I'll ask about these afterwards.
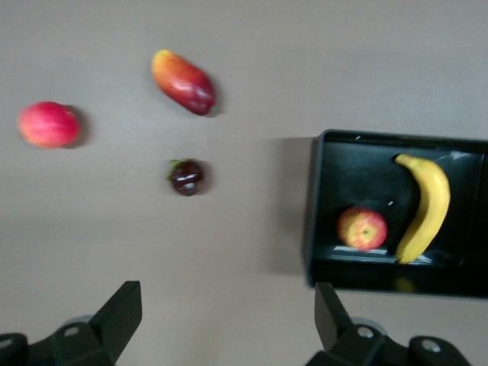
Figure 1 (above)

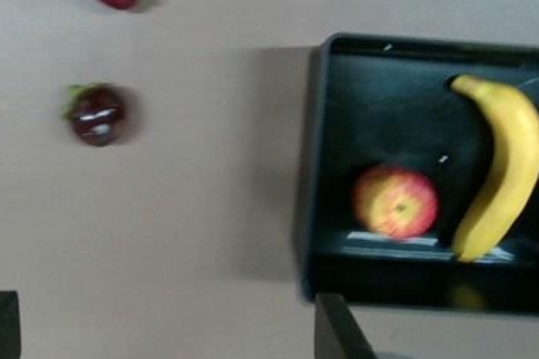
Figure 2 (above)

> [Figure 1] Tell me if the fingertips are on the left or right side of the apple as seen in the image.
left
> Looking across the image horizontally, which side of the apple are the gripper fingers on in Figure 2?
left
